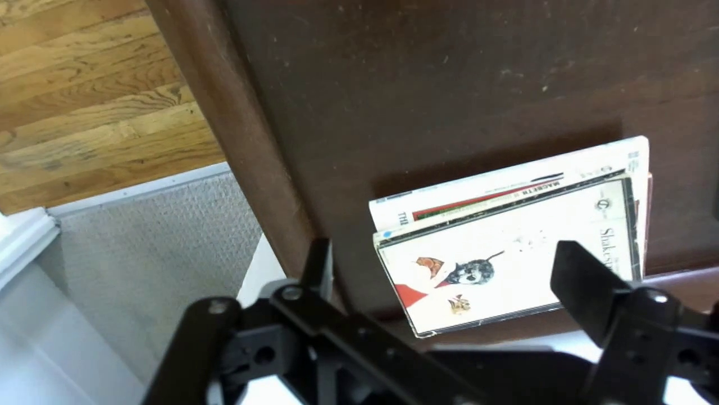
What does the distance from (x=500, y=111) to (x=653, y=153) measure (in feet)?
0.40

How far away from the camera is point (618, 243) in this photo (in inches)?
11.50

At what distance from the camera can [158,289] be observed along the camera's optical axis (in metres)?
1.36

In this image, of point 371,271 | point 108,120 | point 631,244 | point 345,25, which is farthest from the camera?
point 108,120

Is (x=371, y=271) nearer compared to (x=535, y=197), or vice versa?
(x=535, y=197)

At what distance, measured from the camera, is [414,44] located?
0.27 metres

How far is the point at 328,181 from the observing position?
32.4 centimetres

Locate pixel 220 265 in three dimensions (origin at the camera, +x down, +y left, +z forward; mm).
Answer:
(193, 447, 1291)

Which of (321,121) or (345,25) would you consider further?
(321,121)

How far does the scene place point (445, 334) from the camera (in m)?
0.36

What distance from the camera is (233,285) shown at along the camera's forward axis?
1.33 metres

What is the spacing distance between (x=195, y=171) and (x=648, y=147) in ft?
3.48

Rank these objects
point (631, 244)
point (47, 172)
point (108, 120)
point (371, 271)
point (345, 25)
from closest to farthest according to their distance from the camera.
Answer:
point (345, 25) → point (631, 244) → point (371, 271) → point (108, 120) → point (47, 172)

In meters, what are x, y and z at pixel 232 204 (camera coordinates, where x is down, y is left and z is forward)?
(0.001, 0.372, 1.171)

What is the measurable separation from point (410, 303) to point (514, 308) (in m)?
0.08

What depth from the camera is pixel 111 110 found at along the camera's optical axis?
1.04 metres

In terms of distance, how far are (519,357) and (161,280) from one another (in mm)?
1436

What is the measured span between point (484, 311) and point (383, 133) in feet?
0.55

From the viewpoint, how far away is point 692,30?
0.26 metres

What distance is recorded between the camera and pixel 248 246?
1.25 meters

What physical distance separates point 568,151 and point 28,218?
1430 mm

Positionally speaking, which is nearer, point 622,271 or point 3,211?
point 622,271

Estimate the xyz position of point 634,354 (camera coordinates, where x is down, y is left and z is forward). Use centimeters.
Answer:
(3.1, -5.6, 8.5)
